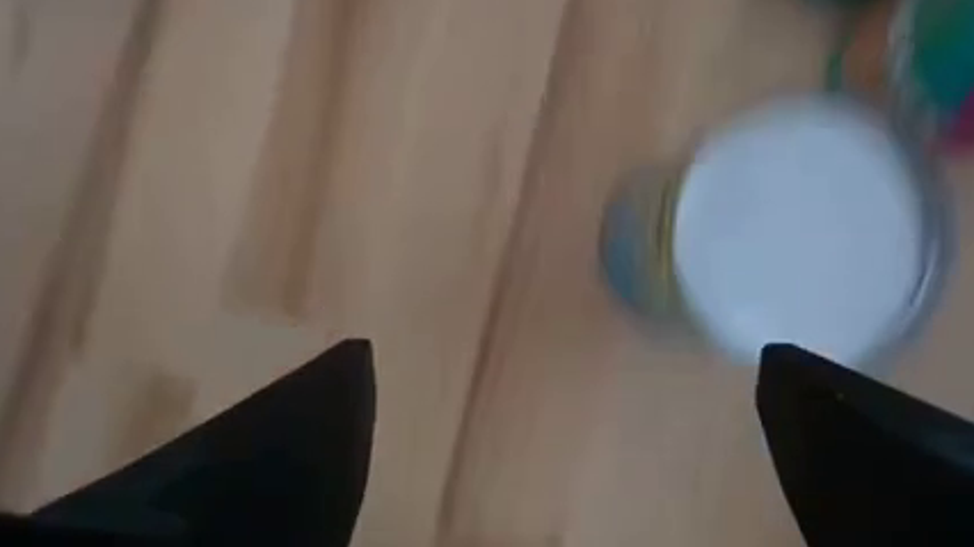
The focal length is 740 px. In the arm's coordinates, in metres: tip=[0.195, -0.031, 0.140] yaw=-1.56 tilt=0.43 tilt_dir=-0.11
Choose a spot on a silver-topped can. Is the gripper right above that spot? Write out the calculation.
Silver-topped can: at (799, 230)
Where the gripper would land: (519, 344)
Offset right in the picture ≈ 0.060 m
Offset up in the picture ≈ 0.030 m
Picture right, in the arm's axes = (cos(yaw), sin(yaw)) = (cos(-1.56), sin(-1.56)) = (0.011, -1.000)
Picture up, in the arm's axes = (-sin(yaw), cos(yaw)) = (1.000, 0.011)
Move = offset right × picture right + offset up × picture up = 0.060 × (0.011, -1.000) + 0.030 × (1.000, 0.011) = (0.031, -0.060) m
Goal = tip + move = (0.195, -0.031) + (0.031, -0.060) = (0.226, -0.091) m
Distance to move = √(0.031² + (-0.060)²) = 0.068 m
Lined up (within 0.02 m)? 0.068 ≥ 0.02, so no
